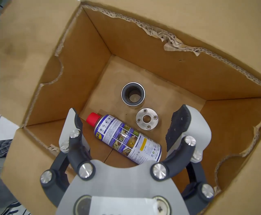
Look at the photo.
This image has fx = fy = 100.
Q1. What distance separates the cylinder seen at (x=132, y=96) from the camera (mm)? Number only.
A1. 266

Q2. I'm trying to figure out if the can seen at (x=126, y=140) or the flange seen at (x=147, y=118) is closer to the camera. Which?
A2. can

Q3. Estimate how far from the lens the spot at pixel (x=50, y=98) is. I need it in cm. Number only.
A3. 17.6

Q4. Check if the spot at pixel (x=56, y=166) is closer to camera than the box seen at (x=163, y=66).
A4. Yes.

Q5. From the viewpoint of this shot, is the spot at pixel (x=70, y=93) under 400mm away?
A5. Yes.

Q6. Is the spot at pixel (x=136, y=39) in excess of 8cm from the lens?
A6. Yes.

